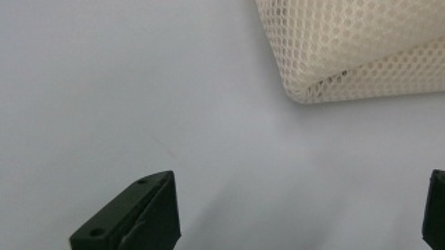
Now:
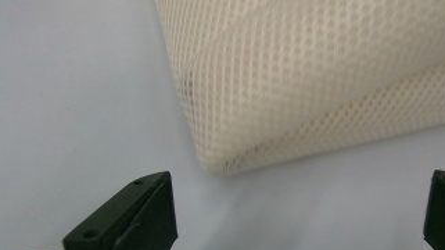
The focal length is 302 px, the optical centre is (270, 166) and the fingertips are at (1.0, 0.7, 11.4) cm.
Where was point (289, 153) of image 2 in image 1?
[369, 89]
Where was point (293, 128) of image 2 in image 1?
[377, 60]
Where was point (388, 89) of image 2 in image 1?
out of view
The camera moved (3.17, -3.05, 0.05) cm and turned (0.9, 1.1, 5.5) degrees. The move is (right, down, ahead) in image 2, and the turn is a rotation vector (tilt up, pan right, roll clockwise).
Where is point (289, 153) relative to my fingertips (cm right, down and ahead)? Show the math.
Same point in image 1: (369, 89)
Lens distortion: small
Corrected for the turn = (369, 89) rotated by (-0.9, -1.1, -5.5) degrees = (355, 86)
Shift in y = 86 - 153 = -67 px
Pixels from centre = 86 - 166 = -80 px
Depth = (focal length * move down - pixels from centre * move ahead) / shift = (302 * (-3.05) - (-80) * 0.05) / (-67) = (-921.1 - (-4)) / (-67) = -917.1 / (-67) = 13.7 cm
Right of the camera = (x - centre x) * depth / focal length = (289 - 270) * 13.7 / 302 = 0.9 cm
Down from the camera = (y - centre y) * depth / focal length = (153 - 166) * 13.7 / 302 = -0.6 cm
Offset = (right, down, depth) - fingertips = (0.9, -0.6, 13.7) - (1.0, 0.7, 11.4) = (-0.1, -1.3, 2.3) cm
Between the fingers? no
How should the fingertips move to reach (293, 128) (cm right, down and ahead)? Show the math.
Same point in image 1: (377, 60)
Lens distortion: small
Corrected for the turn = (377, 60) rotated by (-0.9, -1.1, -5.5) degrees = (360, 57)
Shift in y = 57 - 128 = -71 px
Pixels from centre = 57 - 166 = -109 px
Depth = (focal length * move down - pixels from centre * move ahead) / shift = (302 * (-3.05) - (-109) * 0.05) / (-71) = (-921.1 - (-5.45)) / (-71) = -915.65 / (-71) = 12.9 cm
Right of the camera = (x - centre x) * depth / focal length = (293 - 270) * 12.9 / 302 = 1.0 cm
Down from the camera = (y - centre y) * depth / focal length = (128 - 166) * 12.9 / 302 = -1.6 cm
Offset = (right, down, depth) - fingertips = (1.0, -1.6, 12.9) - (1.0, 0.7, 11.4) = (0.0, -2.3, 1.5) cm
Between the fingers? no
